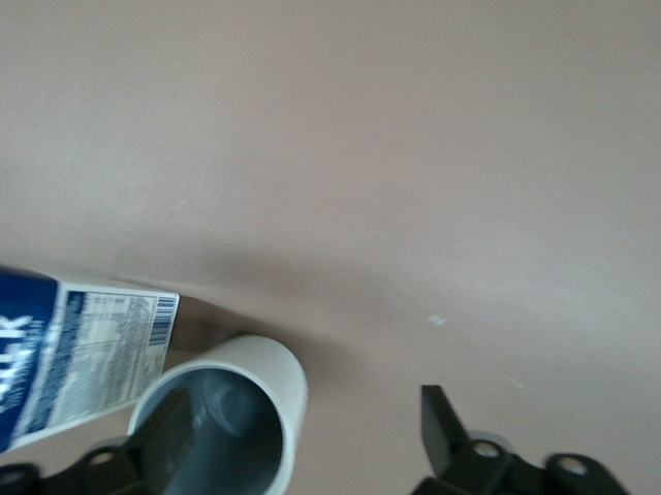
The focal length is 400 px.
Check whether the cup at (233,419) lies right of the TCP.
no
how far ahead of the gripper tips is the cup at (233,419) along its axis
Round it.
9 centimetres
